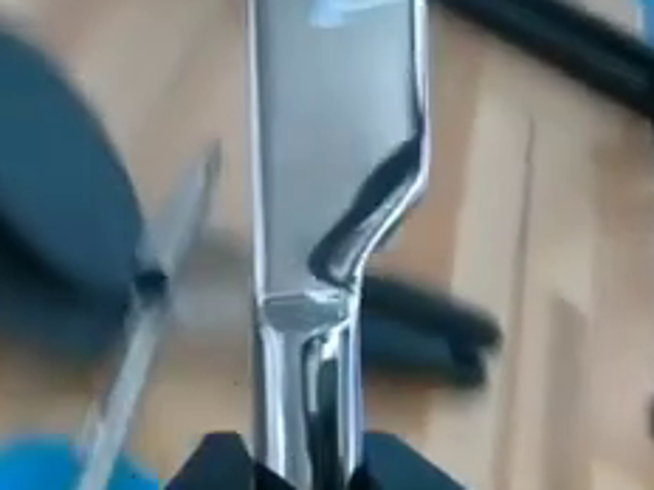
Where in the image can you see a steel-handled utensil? x=328, y=32
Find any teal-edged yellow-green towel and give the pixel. No teal-edged yellow-green towel in view
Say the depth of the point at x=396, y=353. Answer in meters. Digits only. 0.403
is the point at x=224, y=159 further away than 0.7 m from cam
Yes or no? No
